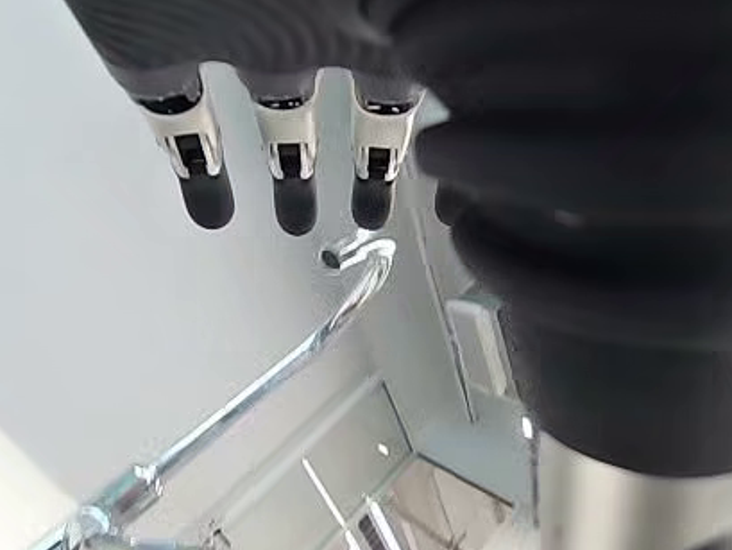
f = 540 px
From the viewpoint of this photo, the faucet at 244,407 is 51 centimeters away.
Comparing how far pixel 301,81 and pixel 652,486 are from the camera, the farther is pixel 301,81.
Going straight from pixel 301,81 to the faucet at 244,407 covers 44 centimeters.
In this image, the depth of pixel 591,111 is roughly 5 centimeters.
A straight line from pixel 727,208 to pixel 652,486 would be 4 centimeters long.
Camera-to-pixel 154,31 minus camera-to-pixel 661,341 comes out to 3 centimeters.
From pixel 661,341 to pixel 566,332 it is 1 centimeter.
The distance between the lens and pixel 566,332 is 7 centimeters.
